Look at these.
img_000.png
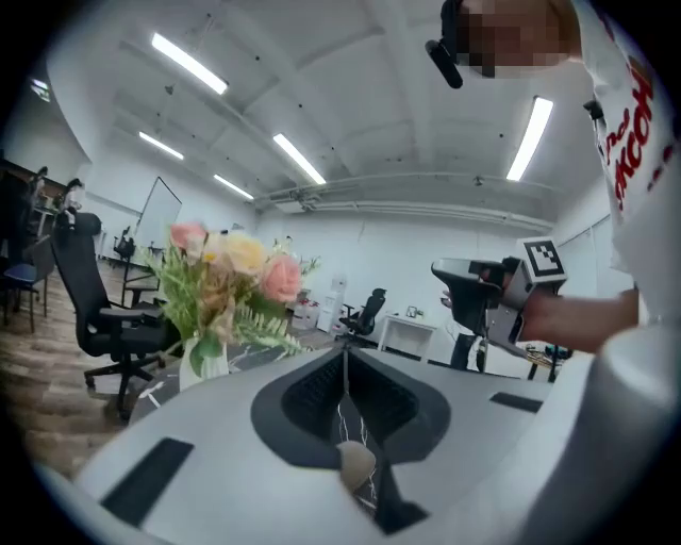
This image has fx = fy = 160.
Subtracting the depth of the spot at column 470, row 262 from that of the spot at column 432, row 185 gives 276 centimeters.
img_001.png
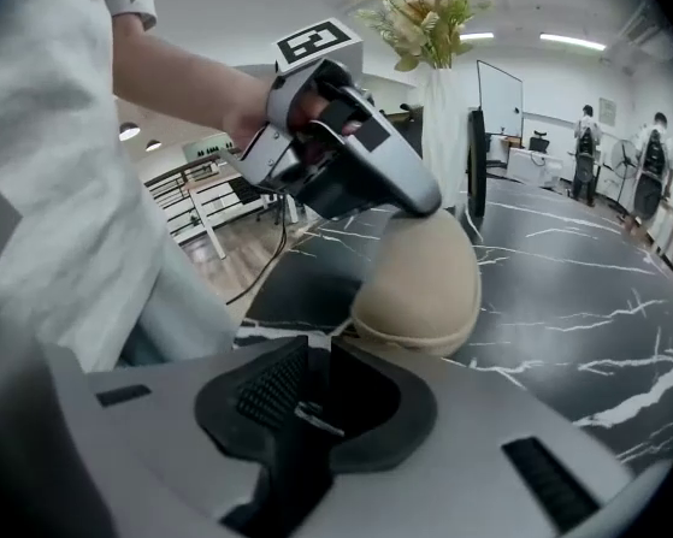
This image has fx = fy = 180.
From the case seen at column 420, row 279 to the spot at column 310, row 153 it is 14 centimeters.
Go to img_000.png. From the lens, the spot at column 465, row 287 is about 19 centimeters away.
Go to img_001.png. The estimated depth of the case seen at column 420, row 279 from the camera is 10 centimeters.
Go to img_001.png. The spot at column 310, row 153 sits 14 centimeters from the camera.
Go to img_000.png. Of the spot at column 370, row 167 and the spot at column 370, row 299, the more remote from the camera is the spot at column 370, row 167.
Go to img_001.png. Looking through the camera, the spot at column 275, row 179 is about 13 centimeters away.
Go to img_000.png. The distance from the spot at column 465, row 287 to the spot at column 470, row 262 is 4 centimeters.
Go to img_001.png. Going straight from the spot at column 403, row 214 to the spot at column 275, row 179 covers 11 centimeters.
